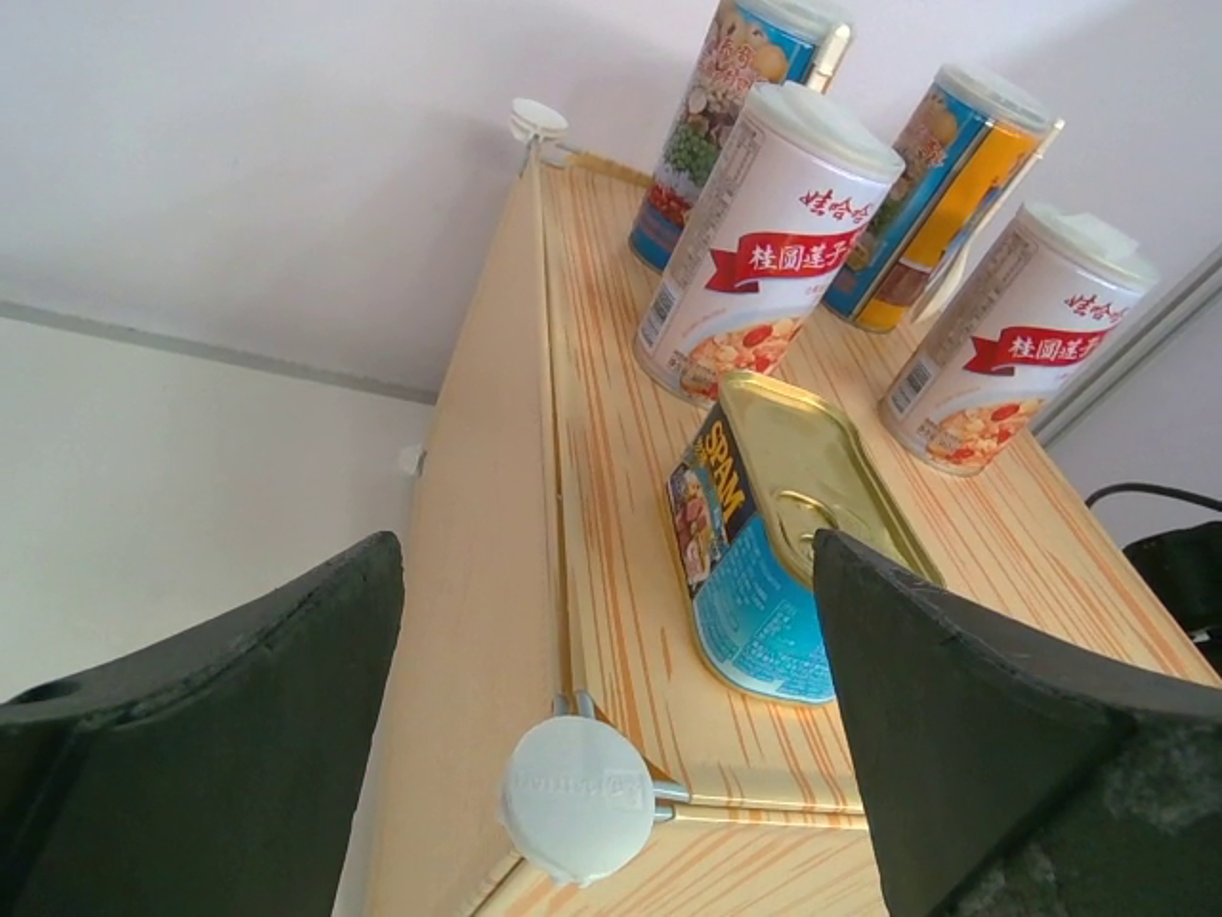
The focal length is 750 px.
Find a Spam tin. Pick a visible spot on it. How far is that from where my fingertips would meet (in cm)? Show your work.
Where the fingertips would meet: pixel (605, 552), depth ≈ 14.9 cm
Spam tin: pixel (774, 469), depth ≈ 21.9 cm
Ahead = object depth - fingertip depth = 21.9 - 14.9 = 7.0 cm
Right of the fingertips ≈ 4.9 cm
Down from the fingertips ≈ -1.6 cm
Total distance = √(ahead² + right² + down²) = √(7.0² + 4.9² + (-1.6)²) = 8.7 cm
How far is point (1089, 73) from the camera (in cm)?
60.7
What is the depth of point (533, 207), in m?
0.39
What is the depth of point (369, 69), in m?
0.52
